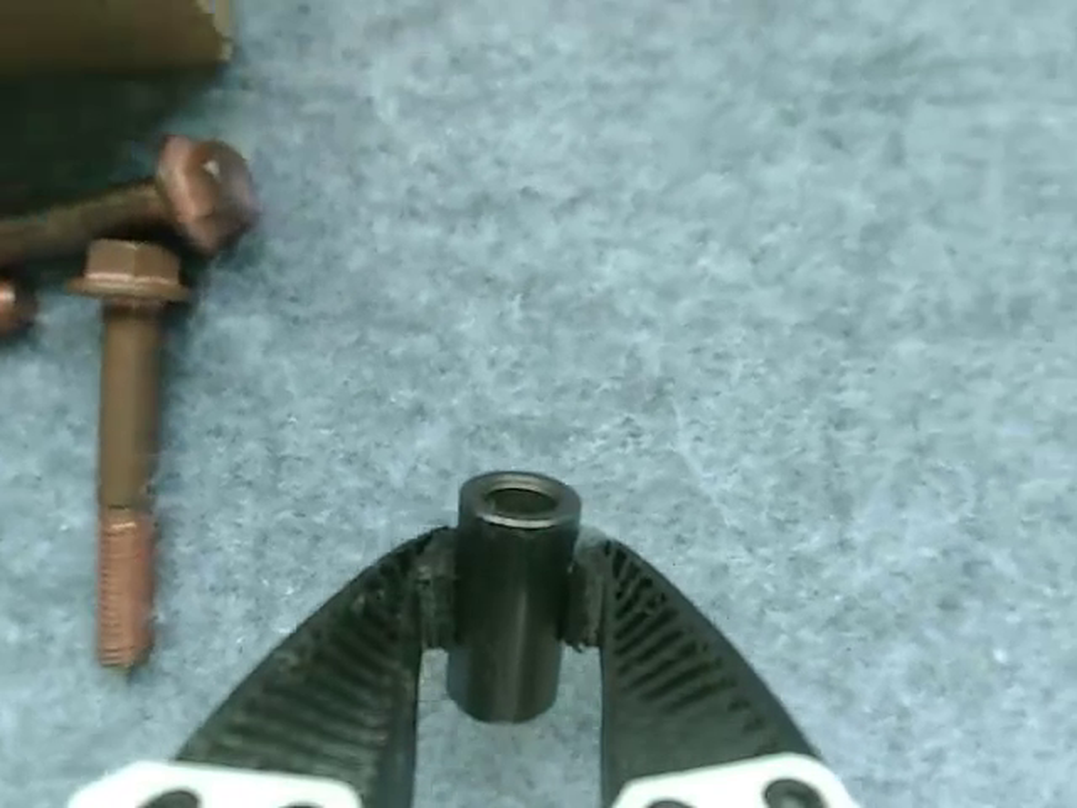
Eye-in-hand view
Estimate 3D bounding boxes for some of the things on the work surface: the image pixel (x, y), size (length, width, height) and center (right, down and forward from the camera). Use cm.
- copper hex bolt: [133, 281]; [7.3, 1.5, 1.5]; [-7.1, 1.0, 13.5] cm

